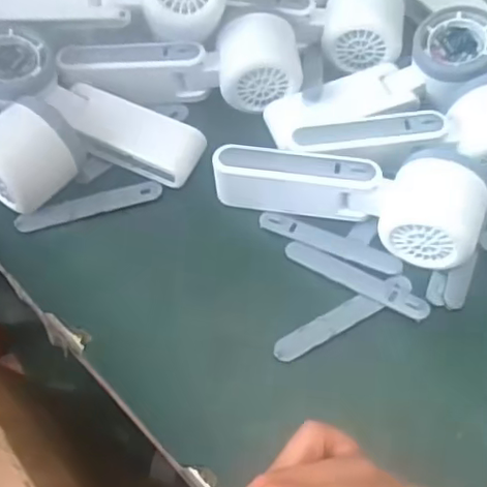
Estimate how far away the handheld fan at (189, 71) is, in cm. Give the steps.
Opposite edges: (63, 81), (295, 40)
Actual size ≈ 16.5 cm
Size in pixels = √((295 − 63)² + (81 − 40)²) = 236 px
Focal length ≈ 640 px
Distance = focal length × actual size / size in pixels = 640 × 16.5 / 236 = 44.7 cm
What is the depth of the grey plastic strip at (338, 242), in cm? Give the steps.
Opposite edges: (260, 216), (402, 269)
Actual size ≈ 9.7 cm
Size in pixels = √((402 − 260)² + (269 − 216)²) = 152 px
Distance = focal length × actual size / size in pixels = 640 × 9.7 / 152 = 40.8 cm
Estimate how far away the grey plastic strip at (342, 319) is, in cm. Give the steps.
Opposite edges: (275, 356), (409, 280)
Actual size ≈ 9.2 cm
Size in pixels = √((409 − 275)² + (356 − 280)²) = 154 px
Distance = focal length × actual size / size in pixels = 640 × 9.2 / 154 = 38.2 cm
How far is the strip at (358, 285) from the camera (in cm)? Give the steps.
Opposite edges: (288, 244), (430, 310)
Actual size ≈ 9.6 cm
Size in pixels = √((430 − 288)² + (310 − 244)²) = 157 px
Distance = focal length × actual size / size in pixels = 640 × 9.6 / 157 = 39.1 cm
